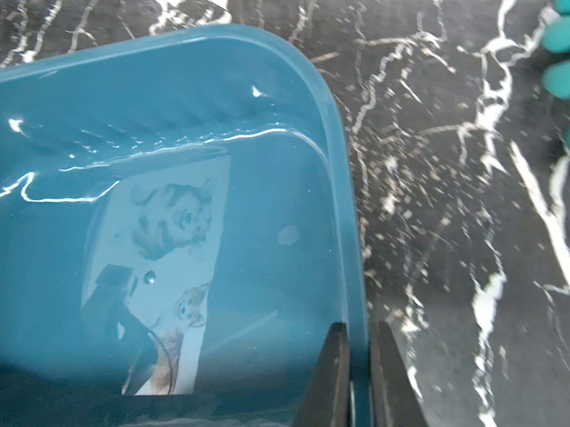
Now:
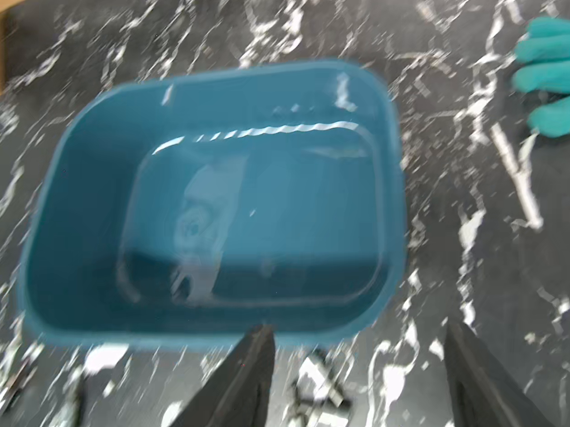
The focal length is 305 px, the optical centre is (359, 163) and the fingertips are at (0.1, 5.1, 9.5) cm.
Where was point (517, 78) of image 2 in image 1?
[551, 77]
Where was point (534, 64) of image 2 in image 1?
out of view
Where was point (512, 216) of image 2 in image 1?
[544, 280]
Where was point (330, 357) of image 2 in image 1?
out of view
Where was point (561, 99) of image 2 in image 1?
out of view
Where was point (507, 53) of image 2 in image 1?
[527, 36]
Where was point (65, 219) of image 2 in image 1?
out of view
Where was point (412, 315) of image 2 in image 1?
out of view
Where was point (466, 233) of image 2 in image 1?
[482, 308]
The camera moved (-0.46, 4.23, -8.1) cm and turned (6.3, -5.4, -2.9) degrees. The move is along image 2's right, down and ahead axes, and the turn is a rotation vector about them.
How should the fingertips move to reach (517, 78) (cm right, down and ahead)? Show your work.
Same point in image 1: (551, 77)
Lens distortion: small
Corrected for the turn = (551, 77) rotated by (-6.3, 5.4, 2.9) degrees = (592, 119)
Disparity in x = 592 − 517 = 75 px
Pixels from centre = 592 − 359 = 233 px
Depth = (focal length × move right − pixels from centre × move ahead) / disparity = (305 × (-0.46) − 233 × (-8.1)) / 75 = (-140.3 − (-1887.3)) / 75 = 1747 / 75 = 23.3 cm
Right of the camera ≈ 12.1 cm
Down from the camera ≈ -6.1 cm
From the fingertips = (right, down, depth) − fingertips = (12.1, -6.1, 23.3) − (0.1, 5.1, 9.5) = (12.0, -11.2, 13.8) cm
Between the fingers? no
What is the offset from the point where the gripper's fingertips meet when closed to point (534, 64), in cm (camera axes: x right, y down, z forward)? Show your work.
Same point in image 1: out of view, so can't triangulate
Estimated depth ≈ 24.6 cm
Right of the camera ≈ 14.2 cm
Down from the camera ≈ -7.5 cm
From the fingertips = (right, down, depth) − fingertips = (14.2, -7.5, 24.6) − (0.1, 5.1, 9.5) = (14.1, -12.6, 15.1) cm
Between the fingers? no
